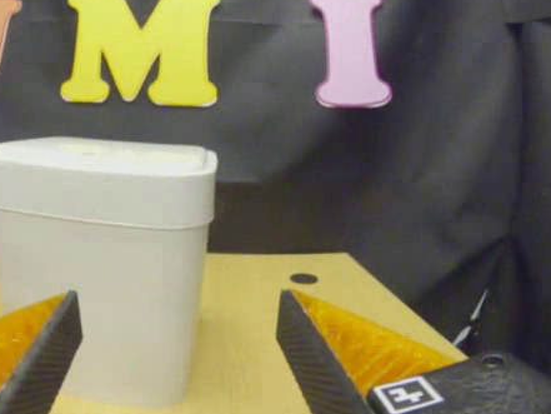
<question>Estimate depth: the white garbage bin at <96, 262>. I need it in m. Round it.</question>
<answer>0.30 metres.</answer>
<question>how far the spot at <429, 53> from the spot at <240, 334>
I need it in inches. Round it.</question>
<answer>They're about 29 inches apart.</answer>
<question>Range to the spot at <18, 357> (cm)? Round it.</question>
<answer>9 centimetres or so.</answer>
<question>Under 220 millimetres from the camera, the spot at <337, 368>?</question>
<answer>Yes.</answer>
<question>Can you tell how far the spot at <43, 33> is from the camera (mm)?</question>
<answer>708 millimetres, roughly.</answer>
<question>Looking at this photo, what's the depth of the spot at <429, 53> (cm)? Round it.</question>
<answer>The depth is 80 centimetres.</answer>
